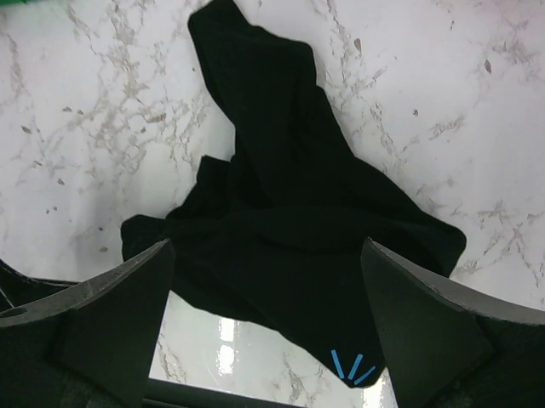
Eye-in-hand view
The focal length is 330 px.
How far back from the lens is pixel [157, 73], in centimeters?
Roughly 39.2 cm from the viewpoint.
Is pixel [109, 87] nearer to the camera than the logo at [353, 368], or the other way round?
Going with the logo at [353, 368].
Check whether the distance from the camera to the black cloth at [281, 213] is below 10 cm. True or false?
false
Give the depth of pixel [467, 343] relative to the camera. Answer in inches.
Its depth is about 2.8 in.
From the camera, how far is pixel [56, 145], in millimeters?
Pixel [56, 145] sits about 414 mm away.
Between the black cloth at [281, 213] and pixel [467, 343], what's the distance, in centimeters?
It comes to 20.5 cm.
